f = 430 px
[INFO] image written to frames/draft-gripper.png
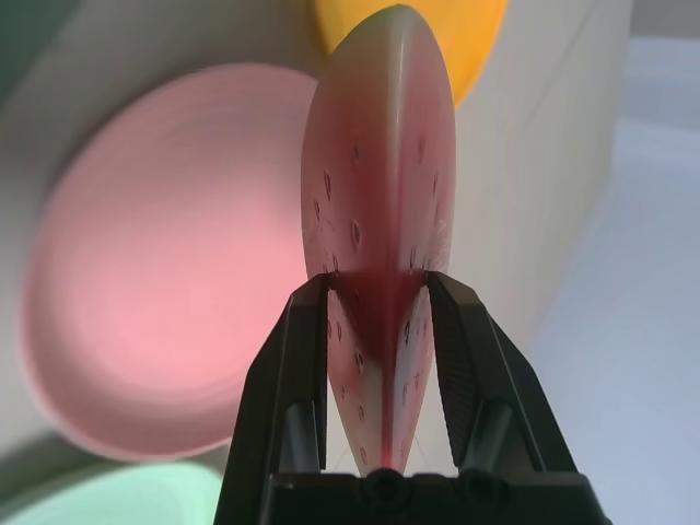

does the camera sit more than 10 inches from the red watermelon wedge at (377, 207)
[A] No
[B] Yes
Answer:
A
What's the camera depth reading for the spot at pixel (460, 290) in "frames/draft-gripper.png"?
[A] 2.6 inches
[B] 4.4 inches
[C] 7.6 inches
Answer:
B
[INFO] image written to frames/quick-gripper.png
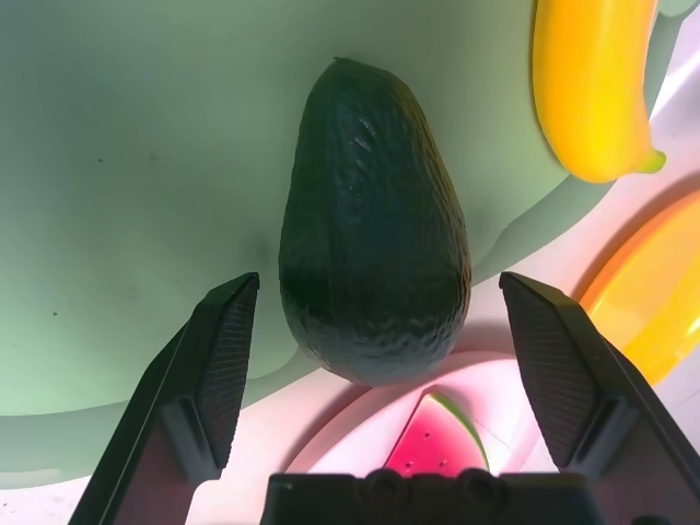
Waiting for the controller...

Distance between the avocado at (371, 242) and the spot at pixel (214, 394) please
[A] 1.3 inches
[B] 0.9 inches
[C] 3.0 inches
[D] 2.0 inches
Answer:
D
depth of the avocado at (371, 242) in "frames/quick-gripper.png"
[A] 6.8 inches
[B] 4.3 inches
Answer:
B
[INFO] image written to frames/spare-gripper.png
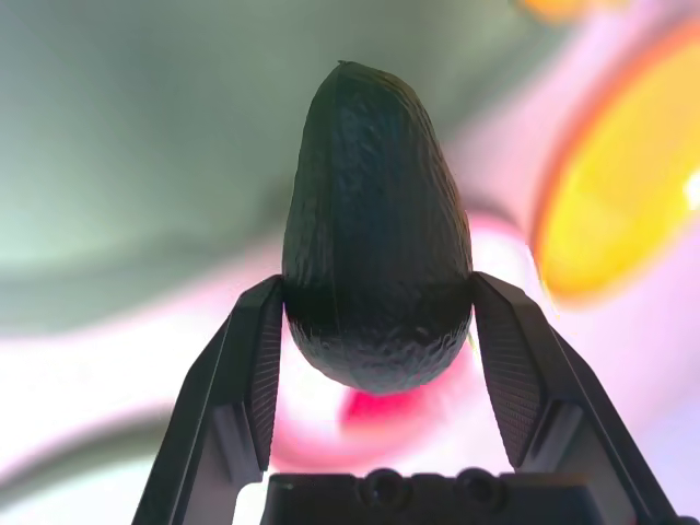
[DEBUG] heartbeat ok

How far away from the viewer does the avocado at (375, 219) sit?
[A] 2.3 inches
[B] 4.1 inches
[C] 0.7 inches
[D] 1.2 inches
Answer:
B
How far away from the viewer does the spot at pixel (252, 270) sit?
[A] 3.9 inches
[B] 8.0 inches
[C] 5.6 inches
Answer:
B
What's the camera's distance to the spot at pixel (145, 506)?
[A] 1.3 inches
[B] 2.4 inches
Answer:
B
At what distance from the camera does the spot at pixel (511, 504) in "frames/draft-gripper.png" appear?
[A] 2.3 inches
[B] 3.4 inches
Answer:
A
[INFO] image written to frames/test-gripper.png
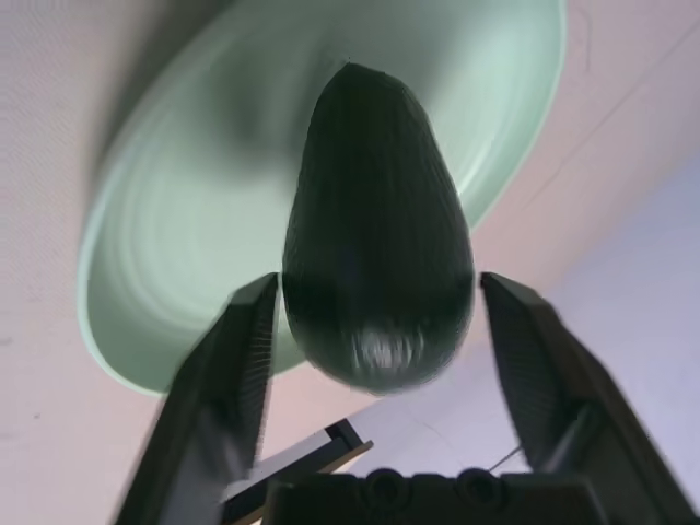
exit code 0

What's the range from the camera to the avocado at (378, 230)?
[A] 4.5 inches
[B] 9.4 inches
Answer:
A
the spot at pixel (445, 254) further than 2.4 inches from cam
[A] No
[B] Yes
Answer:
B
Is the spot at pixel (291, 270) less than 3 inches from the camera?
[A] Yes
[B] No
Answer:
B
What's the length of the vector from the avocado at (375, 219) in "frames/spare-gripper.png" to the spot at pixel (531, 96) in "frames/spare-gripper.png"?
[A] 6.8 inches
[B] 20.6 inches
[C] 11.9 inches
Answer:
A
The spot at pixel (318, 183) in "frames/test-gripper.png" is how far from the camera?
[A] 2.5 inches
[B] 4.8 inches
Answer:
B
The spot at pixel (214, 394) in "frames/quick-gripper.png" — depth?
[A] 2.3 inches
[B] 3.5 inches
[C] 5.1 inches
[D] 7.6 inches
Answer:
B
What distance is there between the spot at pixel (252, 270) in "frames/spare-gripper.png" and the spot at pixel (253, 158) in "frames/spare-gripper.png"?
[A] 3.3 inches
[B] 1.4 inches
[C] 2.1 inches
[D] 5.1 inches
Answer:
C
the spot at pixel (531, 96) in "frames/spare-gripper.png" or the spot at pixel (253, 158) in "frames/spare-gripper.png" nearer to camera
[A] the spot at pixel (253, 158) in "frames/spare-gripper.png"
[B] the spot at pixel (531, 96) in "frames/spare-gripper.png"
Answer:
A
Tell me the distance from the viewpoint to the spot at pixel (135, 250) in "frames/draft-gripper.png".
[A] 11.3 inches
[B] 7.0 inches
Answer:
B
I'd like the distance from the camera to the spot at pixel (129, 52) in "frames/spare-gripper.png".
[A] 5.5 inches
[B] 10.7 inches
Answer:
A
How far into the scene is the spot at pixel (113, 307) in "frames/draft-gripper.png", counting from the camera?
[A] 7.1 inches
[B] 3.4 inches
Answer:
A
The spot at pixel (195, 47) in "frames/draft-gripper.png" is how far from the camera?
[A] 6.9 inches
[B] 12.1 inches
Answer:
A
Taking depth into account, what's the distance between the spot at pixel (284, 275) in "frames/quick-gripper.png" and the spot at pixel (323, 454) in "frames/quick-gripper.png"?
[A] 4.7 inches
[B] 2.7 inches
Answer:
A
